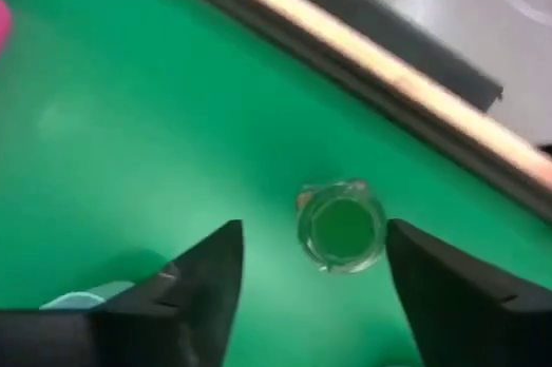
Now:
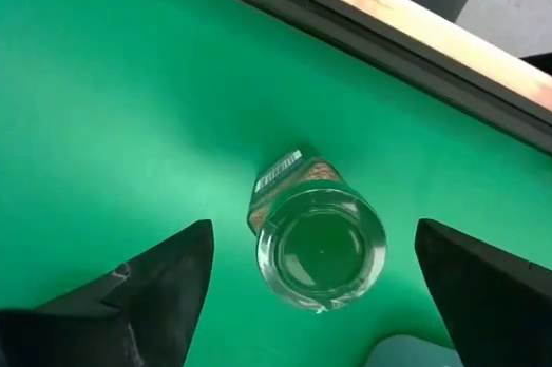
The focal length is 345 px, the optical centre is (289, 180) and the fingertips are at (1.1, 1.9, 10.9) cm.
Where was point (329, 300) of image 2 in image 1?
[333, 264]
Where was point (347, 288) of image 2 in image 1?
[349, 260]
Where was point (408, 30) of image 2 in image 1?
[438, 109]
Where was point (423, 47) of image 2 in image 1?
[451, 126]
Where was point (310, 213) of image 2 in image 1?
[337, 199]
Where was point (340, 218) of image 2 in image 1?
[358, 207]
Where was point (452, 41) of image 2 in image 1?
[475, 124]
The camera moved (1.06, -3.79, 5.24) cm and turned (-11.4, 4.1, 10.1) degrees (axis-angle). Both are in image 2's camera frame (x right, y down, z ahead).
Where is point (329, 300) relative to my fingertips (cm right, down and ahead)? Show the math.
Match in image 1: (333, 264)
Lens distortion: small
With the camera's turn undone = (333, 264) rotated by (11.4, -4.1, -10.1) degrees = (315, 187)
Shift in y = 187 - 300 = -113 px
Pixels from centre = 187 - 180 = 7 px
Depth = (focal length * move down - pixels from centre * move ahead) / shift = (345 * (-3.79) - 7 * 5.24) / (-113) = (-1307.55 - 36.68) / (-113) = -1344.23 / (-113) = 11.9 cm
Right of the camera = (x - centre x) * depth / focal length = (329 - 289) * 11.9 / 345 = 1.4 cm
Down from the camera = (y - centre y) * depth / focal length = (300 - 180) * 11.9 / 345 = 4.1 cm
Offset = (right, down, depth) - fingertips = (1.4, 4.1, 11.9) - (1.1, 1.9, 10.9) = (0.3, 2.2, 1.0) cm
Between the fingers? no
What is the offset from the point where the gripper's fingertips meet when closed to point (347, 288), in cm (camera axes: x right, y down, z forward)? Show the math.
Match in image 1: (349, 260)
Lens distortion: small
With the camera's turn undone = (349, 260) rotated by (11.4, -4.1, -10.1) degrees = (330, 181)
Shift in y = 181 - 288 = -107 px
Pixels from centre = 181 - 180 = 1 px
Depth = (focal length * move down - pixels from centre * move ahead) / shift = (345 * (-3.79) - 1 * 5.24) / (-107) = (-1307.55 - 5.24) / (-107) = -1312.79 / (-107) = 12.3 cm
Right of the camera = (x - centre x) * depth / focal length = (347 - 289) * 12.3 / 345 = 2.1 cm
Down from the camera = (y - centre y) * depth / focal length = (288 - 180) * 12.3 / 345 = 3.9 cm
Offset = (right, down, depth) - fingertips = (2.1, 3.9, 12.3) - (1.1, 1.9, 10.9) = (1.0, 2.0, 1.4) cm
Between the fingers? no
